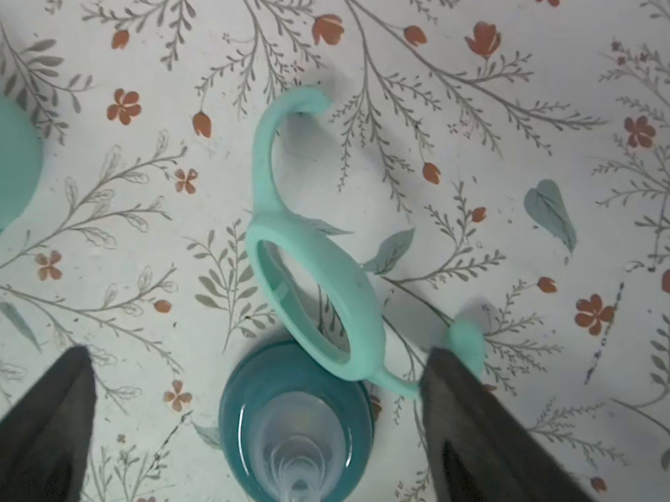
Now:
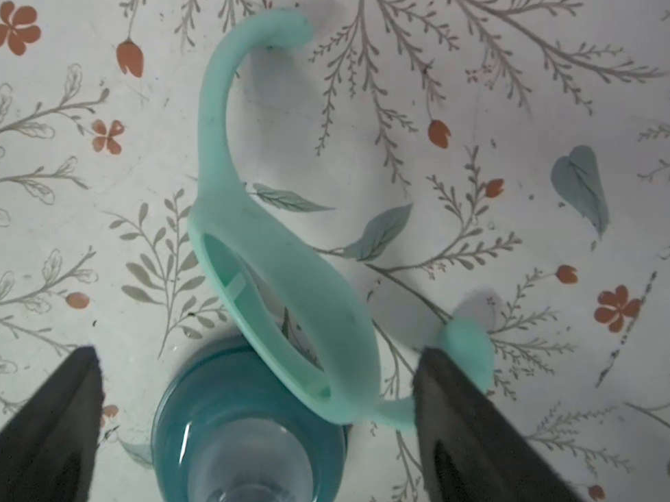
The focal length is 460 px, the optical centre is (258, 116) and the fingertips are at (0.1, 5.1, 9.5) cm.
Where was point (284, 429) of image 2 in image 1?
[321, 401]
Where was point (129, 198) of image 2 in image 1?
[200, 226]
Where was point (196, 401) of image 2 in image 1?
[252, 383]
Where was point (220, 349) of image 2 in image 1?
[270, 343]
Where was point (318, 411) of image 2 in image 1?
[345, 377]
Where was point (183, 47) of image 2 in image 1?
[239, 115]
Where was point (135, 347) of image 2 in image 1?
[205, 344]
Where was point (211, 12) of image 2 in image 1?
[258, 90]
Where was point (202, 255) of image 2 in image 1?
[256, 266]
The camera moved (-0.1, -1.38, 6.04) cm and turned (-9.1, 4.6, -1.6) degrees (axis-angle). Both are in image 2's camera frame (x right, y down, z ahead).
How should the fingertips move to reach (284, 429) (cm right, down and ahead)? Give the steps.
Same point in image 1: (321, 401)
Lens distortion: small
With the camera's turn undone = (321, 401) rotated by (9.1, -4.6, 1.6) degrees = (274, 308)
Disparity in y = 308 - 429 = -121 px
Pixels from centre = 308 - 116 = 192 px
Depth = (focal length * move down - pixels from centre * move ahead) / disparity = (460 * (-1.38) - 192 * 6.04) / (-121) = (-634.8 - 1159.68) / (-121) = -1794.48 / (-121) = 14.8 cm
Right of the camera ~ 0.9 cm
Down from the camera ~ 9.4 cm
Offset = (right, down, depth) - fingertips = (0.9, 9.4, 14.8) - (0.1, 5.1, 9.5) = (0.8, 4.3, 5.3) cm
Between the fingers? no
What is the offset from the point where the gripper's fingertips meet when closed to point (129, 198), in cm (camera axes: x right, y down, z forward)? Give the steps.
Same point in image 1: (200, 226)
Lens distortion: small, but non-square pixels can throw off triangulation
Depth by eye ~ 16.2 cm
Right of the camera ~ -4.6 cm
Down from the camera ~ 2.7 cm
Offset = (right, down, depth) - fingertips = (-4.6, 2.7, 16.2) - (0.1, 5.1, 9.5) = (-4.7, -2.4, 6.7) cm
Between the fingers? no
